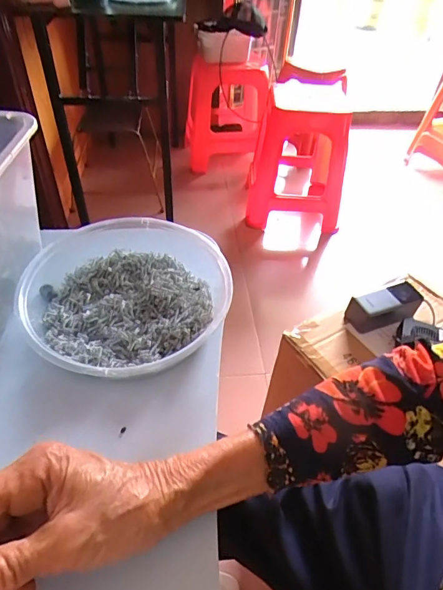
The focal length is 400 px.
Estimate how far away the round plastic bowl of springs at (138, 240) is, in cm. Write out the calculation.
Opposite edges: (17, 297), (232, 297)
True span ≈ 20.3 cm
Span in pixels = 232 - 17 = 215 px
Depth = focal length × true span / span in pixels = 400 × 20.3 / 215 = 37.8 cm
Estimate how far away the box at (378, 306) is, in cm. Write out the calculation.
Opposite edges: (343, 319), (422, 295)
True span ≈ 14.7 cm
Span in pixels = √((422 - 343)² + (319 - 295)²) = 83 px
Depth = focal length × true span / span in pixels = 400 × 14.7 / 83 = 70.8 cm
